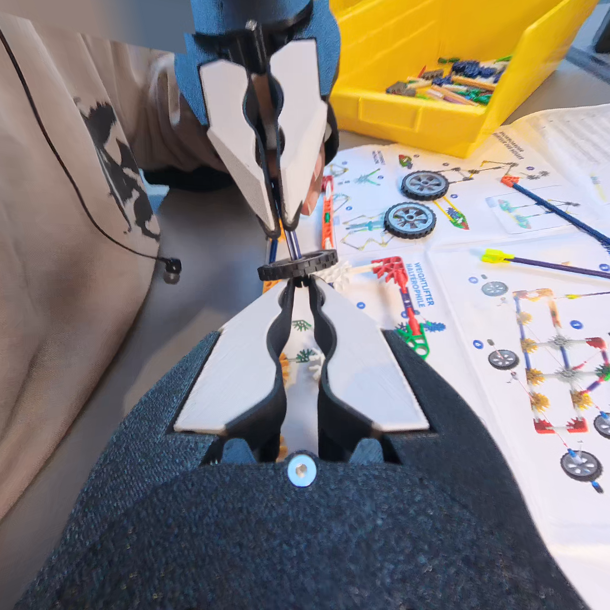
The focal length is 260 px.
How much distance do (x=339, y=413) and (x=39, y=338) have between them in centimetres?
20.4

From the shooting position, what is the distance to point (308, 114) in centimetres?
12.5

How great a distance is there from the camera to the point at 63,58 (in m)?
0.185

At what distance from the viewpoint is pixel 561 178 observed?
9.52 inches

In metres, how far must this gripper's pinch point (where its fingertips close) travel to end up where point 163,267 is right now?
0.189

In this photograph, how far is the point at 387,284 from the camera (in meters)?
0.209

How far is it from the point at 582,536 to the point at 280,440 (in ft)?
0.487

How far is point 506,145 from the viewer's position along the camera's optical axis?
28.5cm

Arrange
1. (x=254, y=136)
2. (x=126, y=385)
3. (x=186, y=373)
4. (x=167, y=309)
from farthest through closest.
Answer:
(x=167, y=309), (x=126, y=385), (x=254, y=136), (x=186, y=373)

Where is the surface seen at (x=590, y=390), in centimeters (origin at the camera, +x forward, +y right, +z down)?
(14.7, 16.3, 4.9)

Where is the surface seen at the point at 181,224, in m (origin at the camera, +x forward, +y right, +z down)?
(0.304, -0.147, -0.096)

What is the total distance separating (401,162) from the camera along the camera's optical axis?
0.982ft

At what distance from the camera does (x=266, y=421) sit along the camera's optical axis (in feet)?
0.229

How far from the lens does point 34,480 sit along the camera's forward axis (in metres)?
0.169

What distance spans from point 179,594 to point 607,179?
1.260 ft

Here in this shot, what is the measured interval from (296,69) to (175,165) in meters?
0.240

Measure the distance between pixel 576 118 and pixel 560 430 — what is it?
354 millimetres

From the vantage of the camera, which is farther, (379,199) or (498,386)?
(379,199)

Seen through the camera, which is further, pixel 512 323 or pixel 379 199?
pixel 379 199

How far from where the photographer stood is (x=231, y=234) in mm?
278

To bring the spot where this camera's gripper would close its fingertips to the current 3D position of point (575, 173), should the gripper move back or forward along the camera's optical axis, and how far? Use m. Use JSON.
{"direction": "forward", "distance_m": 0.089}

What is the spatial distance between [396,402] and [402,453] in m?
0.014

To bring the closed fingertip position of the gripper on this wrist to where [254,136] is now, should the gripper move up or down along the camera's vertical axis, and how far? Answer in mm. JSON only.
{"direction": "up", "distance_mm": 69}

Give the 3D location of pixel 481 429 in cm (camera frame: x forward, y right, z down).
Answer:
(6.3, 4.4, 3.1)

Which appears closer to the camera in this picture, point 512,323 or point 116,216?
point 512,323

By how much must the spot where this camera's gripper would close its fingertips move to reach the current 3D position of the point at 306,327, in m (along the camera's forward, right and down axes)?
(0.047, 0.001, 0.032)

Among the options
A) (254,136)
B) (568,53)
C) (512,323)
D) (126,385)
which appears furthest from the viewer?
(568,53)
